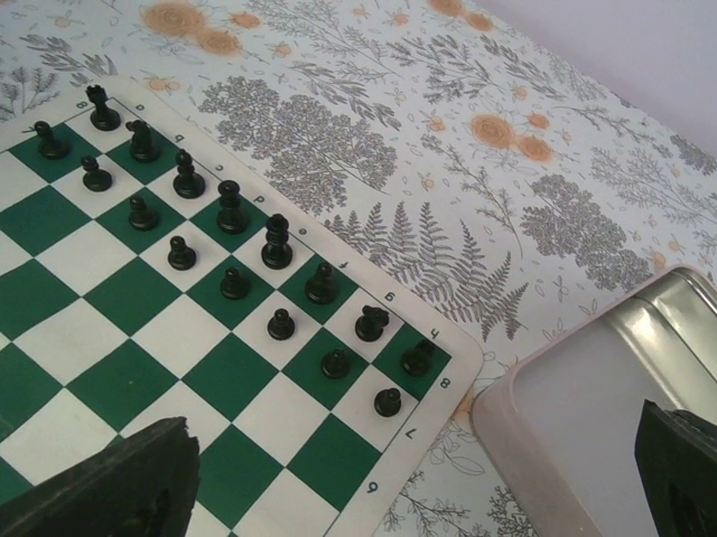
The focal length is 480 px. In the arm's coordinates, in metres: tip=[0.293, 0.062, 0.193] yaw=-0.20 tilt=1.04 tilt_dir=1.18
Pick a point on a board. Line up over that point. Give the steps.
Board: pixel (100, 344)
Spot straight below the gripper: (325, 521)
Gap right in the image ≈ -0.130 m
Gap up in the image ≈ 0.081 m
Image right, in the arm's axes = (cos(yaw), sin(yaw)) = (cos(-0.20), sin(-0.20)) = (0.980, -0.199)
Image up, in the arm's axes = (-sin(yaw), cos(yaw)) = (0.199, 0.980)
Move = gap right * image right + gap up * image up = -0.130 * (0.980, -0.199) + 0.081 * (0.199, 0.980) = (-0.111, 0.105) m
Goal = tip + move = (0.293, 0.062) + (-0.111, 0.105) = (0.182, 0.167) m
Length of the move = sqrt((-0.111)^2 + 0.105^2) = 0.153 m
Lined up to begin with (within 0.02 m)? 0.153 >= 0.02, so no
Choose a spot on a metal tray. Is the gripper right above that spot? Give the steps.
Metal tray: pixel (671, 351)
Spot straight below the gripper: (325, 521)
Gap right in the image ≈ 0.238 m
Gap up in the image ≈ 0.116 m
Image right, in the arm's axes = (cos(yaw), sin(yaw)) = (cos(-0.20), sin(-0.20)) = (0.980, -0.199)
Image up, in the arm's axes = (-sin(yaw), cos(yaw)) = (0.199, 0.980)
Move = gap right * image right + gap up * image up = 0.238 * (0.980, -0.199) + 0.116 * (0.199, 0.980) = (0.256, 0.066) m
Goal = tip + move = (0.293, 0.062) + (0.256, 0.066) = (0.549, 0.128) m
Length of the move = sqrt(0.256^2 + 0.066^2) = 0.264 m
Lined up (within 0.02 m)? 0.264 >= 0.02, so no
